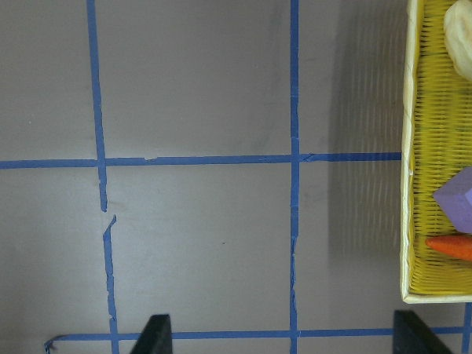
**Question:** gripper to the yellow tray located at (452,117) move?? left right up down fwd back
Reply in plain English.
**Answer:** Estimate: 0.230 m right, 0.116 m up and 0.300 m forward.

